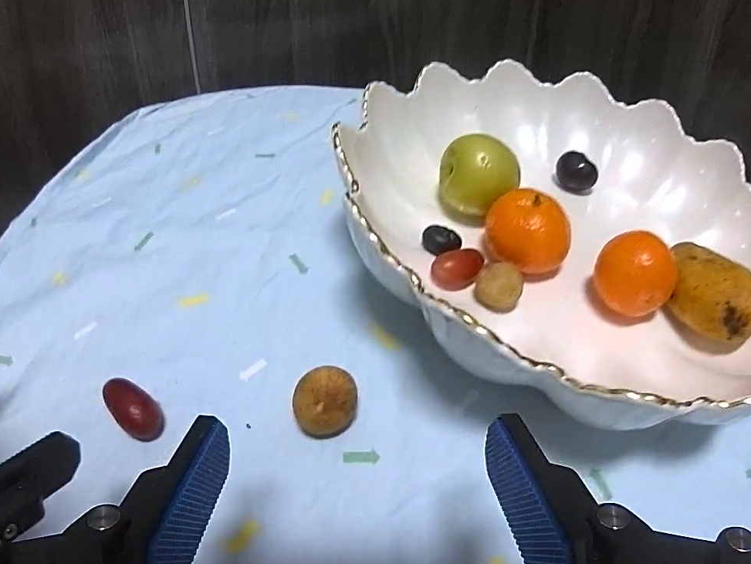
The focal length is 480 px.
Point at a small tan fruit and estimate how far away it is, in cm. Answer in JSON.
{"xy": [498, 286], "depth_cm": 21.9}
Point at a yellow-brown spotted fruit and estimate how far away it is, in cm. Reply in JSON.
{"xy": [716, 290], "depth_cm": 18.8}
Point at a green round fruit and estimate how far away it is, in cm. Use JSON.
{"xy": [477, 174], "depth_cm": 24.9}
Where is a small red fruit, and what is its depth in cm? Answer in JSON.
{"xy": [457, 267], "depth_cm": 23.0}
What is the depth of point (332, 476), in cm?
17.8
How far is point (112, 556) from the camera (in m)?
0.066
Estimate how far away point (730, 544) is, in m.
0.060
